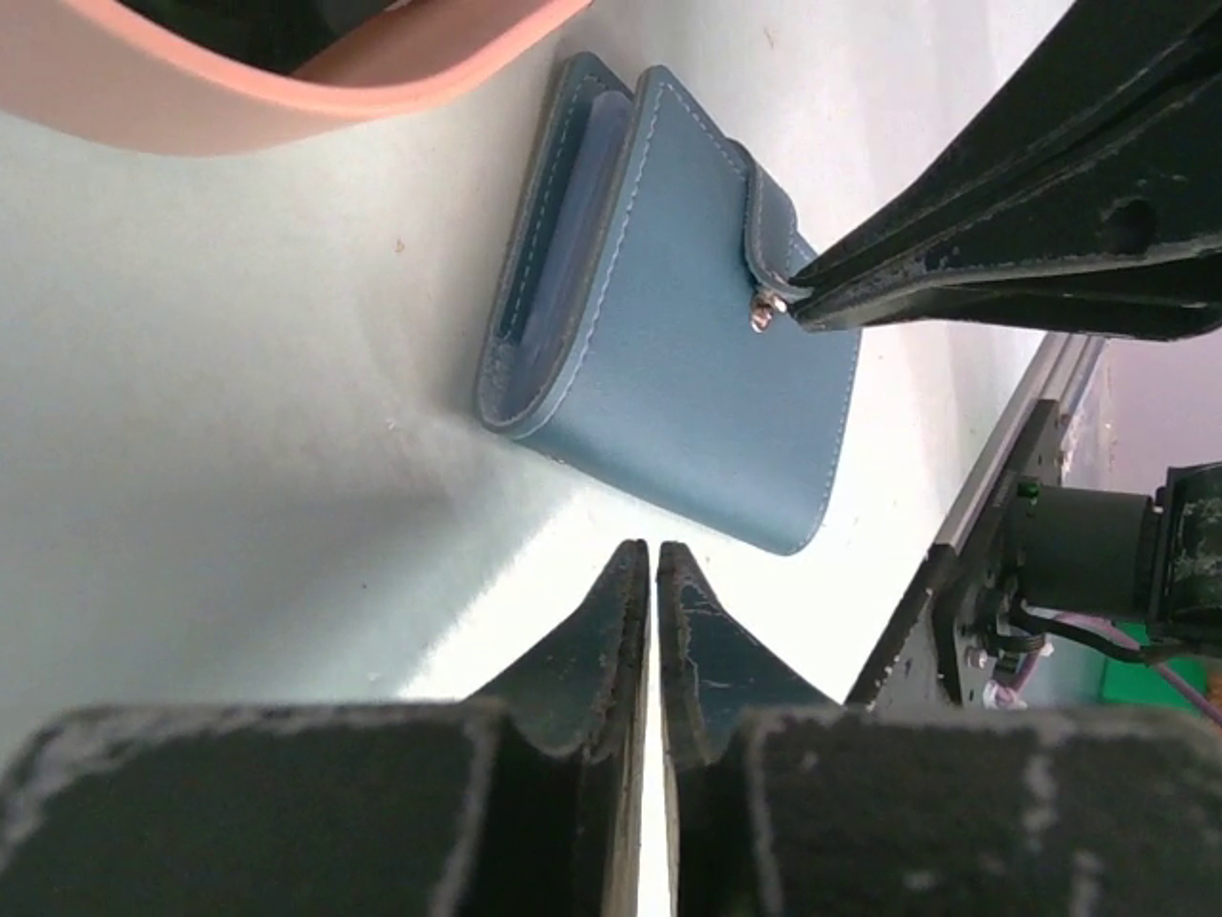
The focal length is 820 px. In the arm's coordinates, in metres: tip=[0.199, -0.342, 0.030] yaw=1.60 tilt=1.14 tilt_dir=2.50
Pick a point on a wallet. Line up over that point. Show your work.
Wallet: pixel (653, 381)
Spot straight below the gripper: (550, 544)
Gap right in the picture ≈ 0.006 m
Gap up in the picture ≈ 0.033 m
Picture right, in the arm's axes = (cos(yaw), sin(yaw)) = (cos(1.60), sin(1.60)) = (-0.029, 1.000)
Picture up, in the arm's axes = (-sin(yaw), cos(yaw)) = (-1.000, -0.029)
Move = gap right × picture right + gap up × picture up = 0.006 × (-0.029, 1.000) + 0.033 × (-1.000, -0.029) = (-0.033, 0.005) m
Goal = tip + move = (0.199, -0.342) + (-0.033, 0.005) = (0.166, -0.337) m
Length of the move = √((-0.033)² + 0.005²) = 0.033 m
Lined up already (within 0.02 m)? 0.033 ≥ 0.02, so no
